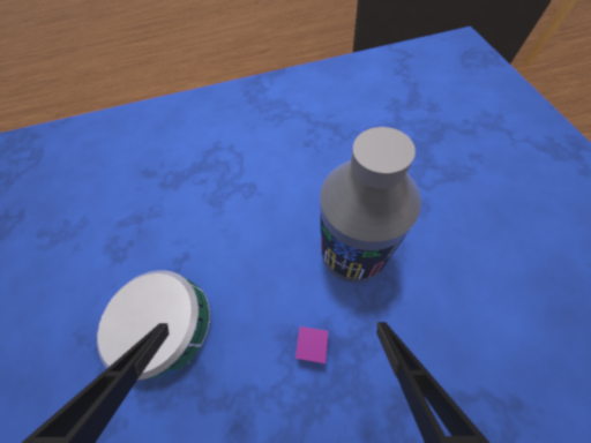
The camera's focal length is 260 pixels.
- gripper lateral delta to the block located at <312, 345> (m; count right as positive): 0.022
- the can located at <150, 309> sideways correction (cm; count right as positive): -11.2
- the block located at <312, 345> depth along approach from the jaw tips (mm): 83
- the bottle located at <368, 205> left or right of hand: right
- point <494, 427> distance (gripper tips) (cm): 20.5
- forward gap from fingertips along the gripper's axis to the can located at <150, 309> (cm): 10.0
